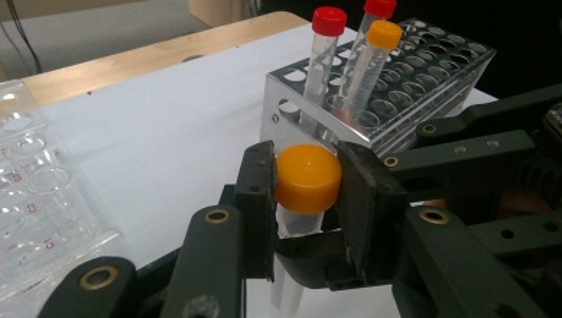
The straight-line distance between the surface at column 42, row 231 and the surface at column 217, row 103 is 224 mm.
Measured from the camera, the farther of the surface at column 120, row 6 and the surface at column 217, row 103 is the surface at column 120, row 6.
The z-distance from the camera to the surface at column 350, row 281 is 107 mm.
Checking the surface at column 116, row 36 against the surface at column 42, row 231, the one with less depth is the surface at column 42, row 231.
